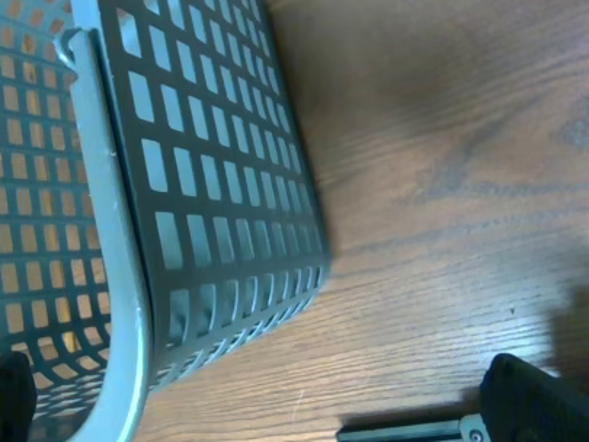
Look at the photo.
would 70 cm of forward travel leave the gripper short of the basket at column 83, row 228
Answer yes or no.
No
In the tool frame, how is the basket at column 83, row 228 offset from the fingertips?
Left: 15.4 cm; down: 12.9 cm; forward: 30.6 cm
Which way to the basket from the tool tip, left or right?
Left
